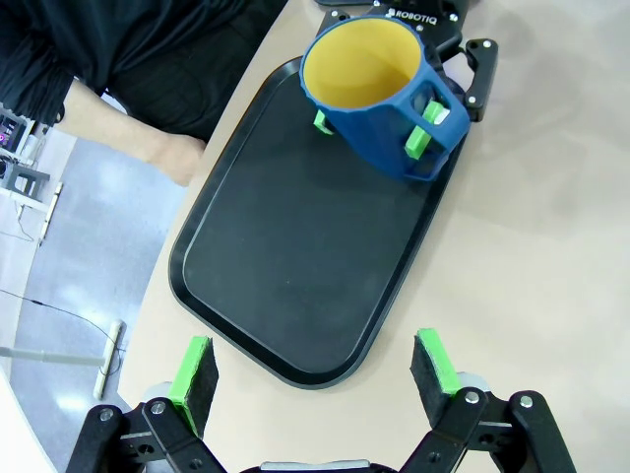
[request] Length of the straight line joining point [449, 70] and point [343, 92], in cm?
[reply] 18.4
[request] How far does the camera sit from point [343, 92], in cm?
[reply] 24.3
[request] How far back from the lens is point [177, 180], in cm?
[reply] 57.6
